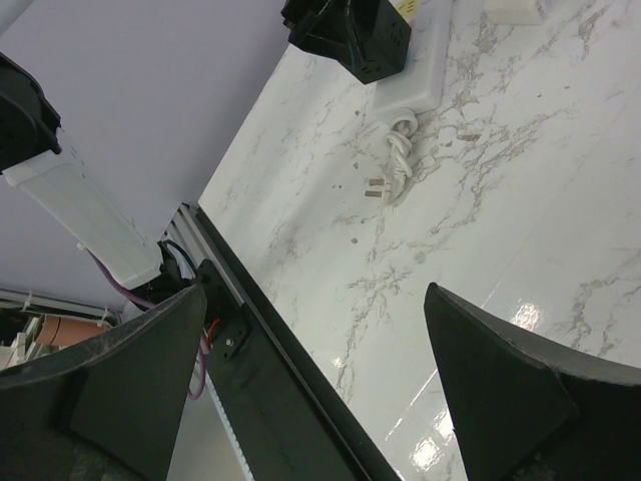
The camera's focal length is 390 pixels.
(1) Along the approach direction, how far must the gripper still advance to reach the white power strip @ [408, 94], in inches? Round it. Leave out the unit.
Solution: 13
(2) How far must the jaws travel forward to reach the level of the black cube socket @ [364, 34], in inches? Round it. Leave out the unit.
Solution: 13
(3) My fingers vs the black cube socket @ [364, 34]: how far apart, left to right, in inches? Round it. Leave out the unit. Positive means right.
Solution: 2
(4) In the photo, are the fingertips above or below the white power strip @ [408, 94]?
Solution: below
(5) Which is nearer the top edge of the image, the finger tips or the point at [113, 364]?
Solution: the finger tips
